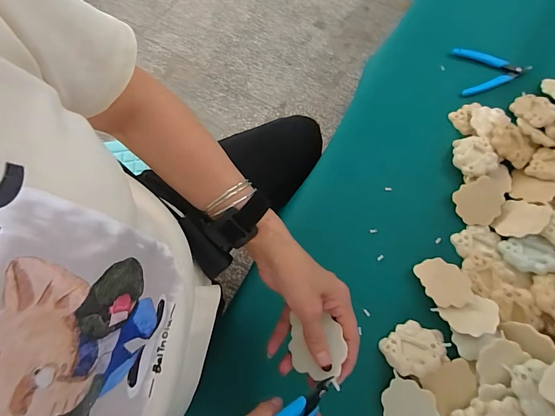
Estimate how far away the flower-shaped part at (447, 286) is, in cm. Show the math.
Edge pixels: (428, 259), (460, 308)
Physical size ≈ 7.5 cm
Size in pixels = √((460 − 428)² + (308 − 259)²) = 59 px
Focal length ≈ 350 px
Depth = focal length × physical size ÷ size in pixels = 350 × 7.5 ÷ 59 = 44.5 cm
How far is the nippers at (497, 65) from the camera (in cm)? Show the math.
Edge pixels: (450, 52), (530, 69)
Physical size ≈ 13.8 cm
Size in pixels = √((530 − 450)² + (69 − 52)²) = 82 px
Depth = focal length × physical size ÷ size in pixels = 350 × 13.8 ÷ 82 = 58.9 cm
